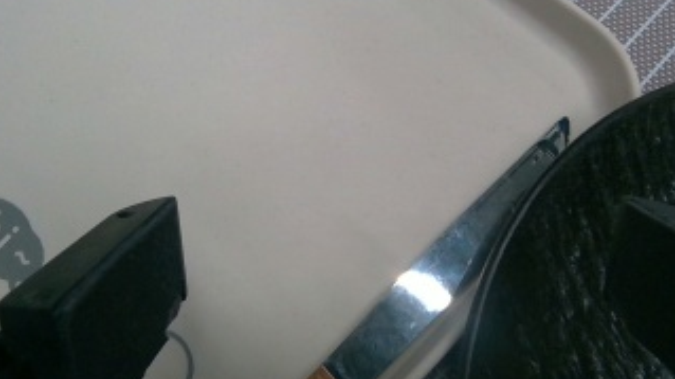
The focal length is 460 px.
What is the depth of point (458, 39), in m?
0.162
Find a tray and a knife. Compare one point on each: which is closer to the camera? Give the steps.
Tray: pixel (309, 81), depth ≈ 15.8 cm
Knife: pixel (445, 267), depth ≈ 13.5 cm
Comparison: 13.5 < 15.8
Closer: knife
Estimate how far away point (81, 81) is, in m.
0.159
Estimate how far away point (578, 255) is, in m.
0.122
